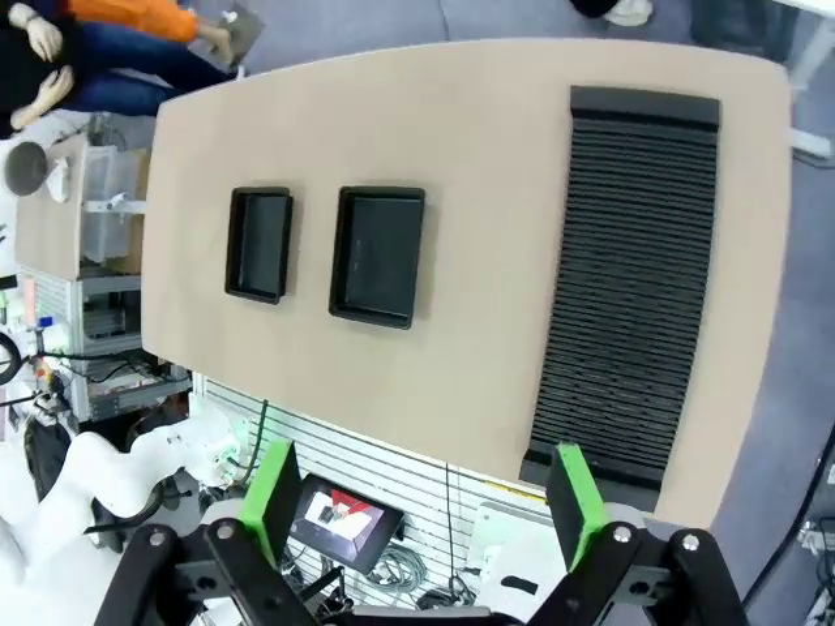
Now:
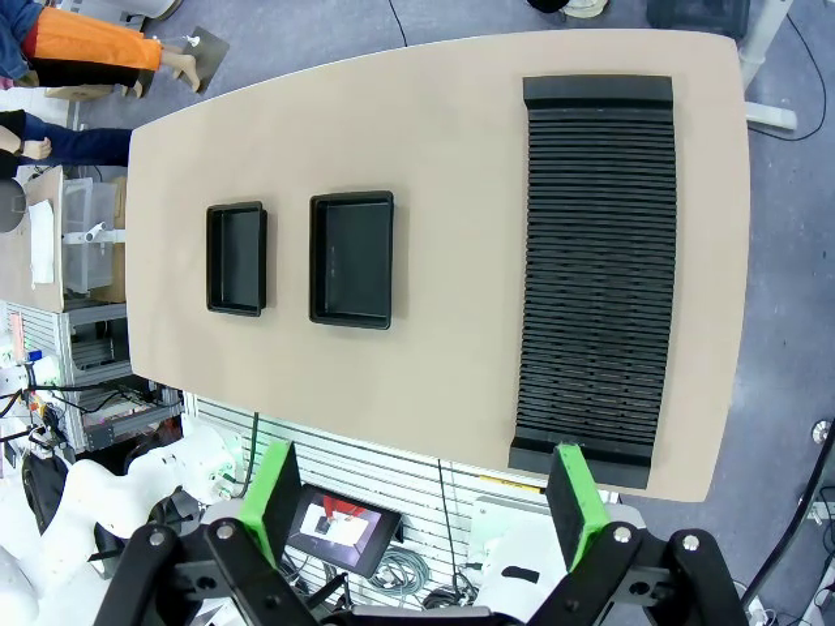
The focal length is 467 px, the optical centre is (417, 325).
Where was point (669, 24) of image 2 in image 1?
[712, 41]
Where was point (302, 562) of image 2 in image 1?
[299, 551]
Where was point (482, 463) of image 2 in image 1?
[491, 472]
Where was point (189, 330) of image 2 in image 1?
[205, 311]
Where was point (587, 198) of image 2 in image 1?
[624, 215]
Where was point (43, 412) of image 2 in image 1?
[50, 379]
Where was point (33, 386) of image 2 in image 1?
[41, 353]
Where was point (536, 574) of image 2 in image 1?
[535, 586]
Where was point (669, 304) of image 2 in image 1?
[696, 330]
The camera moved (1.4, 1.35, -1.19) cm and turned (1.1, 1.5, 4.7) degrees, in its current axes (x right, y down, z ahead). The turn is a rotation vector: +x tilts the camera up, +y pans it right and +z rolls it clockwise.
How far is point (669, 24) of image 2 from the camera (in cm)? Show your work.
Match in image 1: (712, 41)
Lens distortion: too large to triangulate
Depth ≈ 105.7 cm
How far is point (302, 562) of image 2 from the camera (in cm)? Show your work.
Match in image 1: (299, 551)
Lens distortion: too large to triangulate
Depth ≈ 101.0 cm
